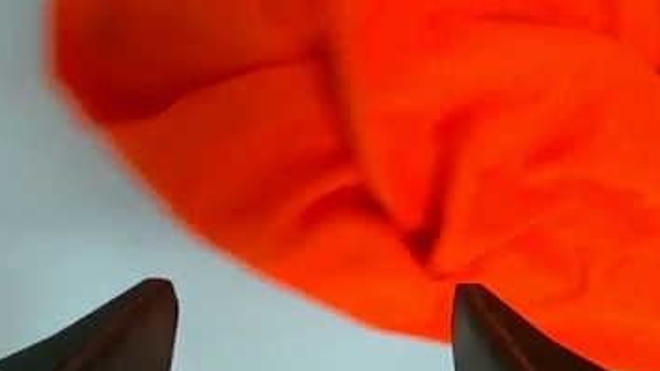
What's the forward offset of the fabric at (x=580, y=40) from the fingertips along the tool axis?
About 0.108 meters.
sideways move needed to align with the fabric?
0.082 meters to the right.
